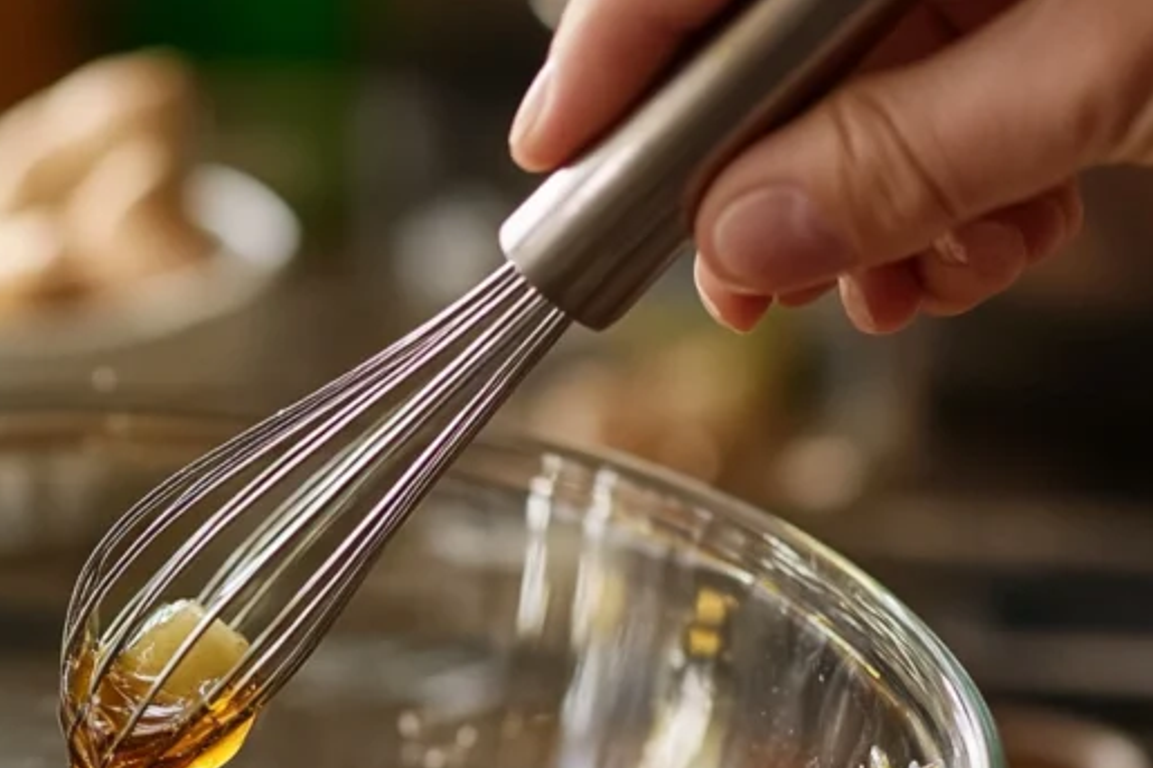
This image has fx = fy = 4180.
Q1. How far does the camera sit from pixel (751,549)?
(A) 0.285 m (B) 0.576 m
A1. (B) 0.576 m

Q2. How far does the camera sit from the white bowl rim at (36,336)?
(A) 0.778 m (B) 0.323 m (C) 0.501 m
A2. (A) 0.778 m

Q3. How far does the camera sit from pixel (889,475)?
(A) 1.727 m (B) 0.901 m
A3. (B) 0.901 m

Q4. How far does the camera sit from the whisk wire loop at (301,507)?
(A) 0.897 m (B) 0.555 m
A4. (B) 0.555 m

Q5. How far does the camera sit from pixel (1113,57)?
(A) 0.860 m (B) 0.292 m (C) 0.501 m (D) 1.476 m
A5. (C) 0.501 m

